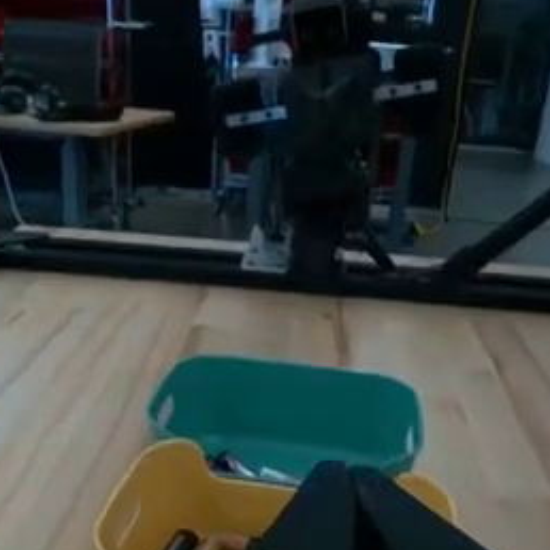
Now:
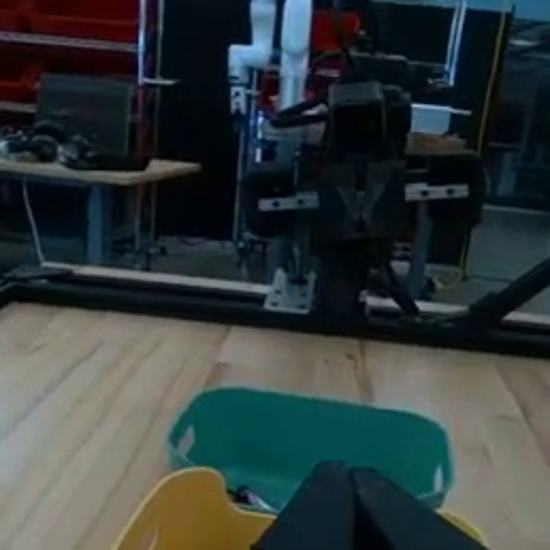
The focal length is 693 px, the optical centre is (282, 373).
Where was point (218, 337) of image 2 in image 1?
[195, 299]
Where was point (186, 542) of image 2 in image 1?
[168, 511]
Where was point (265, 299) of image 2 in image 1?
[242, 258]
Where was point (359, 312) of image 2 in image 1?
[335, 270]
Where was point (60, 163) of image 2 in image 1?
[31, 114]
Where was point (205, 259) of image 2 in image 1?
[184, 209]
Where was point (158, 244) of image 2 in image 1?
[136, 195]
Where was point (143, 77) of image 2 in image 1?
[113, 20]
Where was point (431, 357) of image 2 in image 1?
[408, 312]
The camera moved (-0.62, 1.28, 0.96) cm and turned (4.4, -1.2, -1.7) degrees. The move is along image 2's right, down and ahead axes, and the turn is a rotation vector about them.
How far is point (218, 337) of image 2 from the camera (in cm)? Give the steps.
Same point in image 1: (195, 299)
Lens distortion: small
Without the rotation = (195, 299) rotated by (-4.4, 1.2, 1.7) degrees = (212, 350)
Parallax in y = 350 - 337 = 13 px
Pixels from centre = 350 - 373 = -23 px
Depth = (focal length × move down - pixels from centre × move ahead) / parallax = (693 × 1.28 - (-23) × 0.96) / 13 = (887.04 - (-22.08)) / 13 = 909.12 / 13 = 69.9 cm
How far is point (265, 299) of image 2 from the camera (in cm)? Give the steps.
Same point in image 1: (242, 258)
Lens distortion: small
Without the rotation = (242, 258) rotated by (-4.4, 1.2, 1.7) degrees = (259, 311)
Parallax in y = 311 - 299 = 12 px
Pixels from centre = 311 - 373 = -62 px
Depth = (focal length × move down - pixels from centre × move ahead) / parallax = (693 × 1.28 - (-62) × 0.96) / 12 = (887.04 - (-59.52)) / 12 = 946.56 / 12 = 78.9 cm
